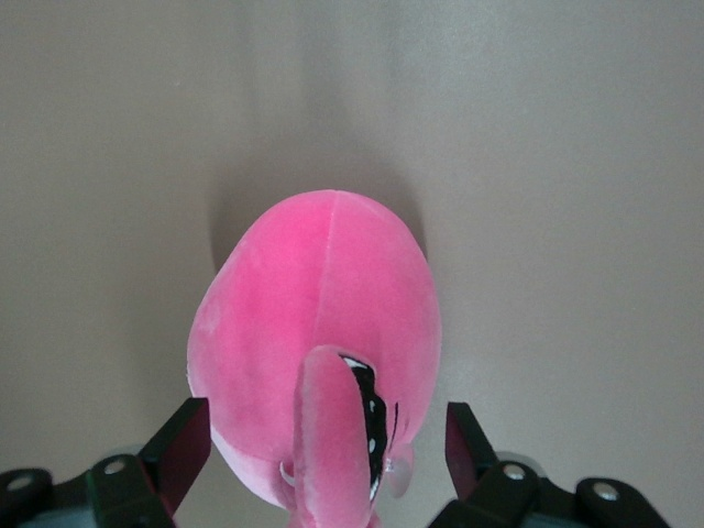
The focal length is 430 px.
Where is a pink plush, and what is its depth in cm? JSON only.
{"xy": [348, 373], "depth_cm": 15.1}
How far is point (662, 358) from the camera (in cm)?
30.5
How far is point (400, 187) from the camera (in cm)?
28.8
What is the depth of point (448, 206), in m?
0.289
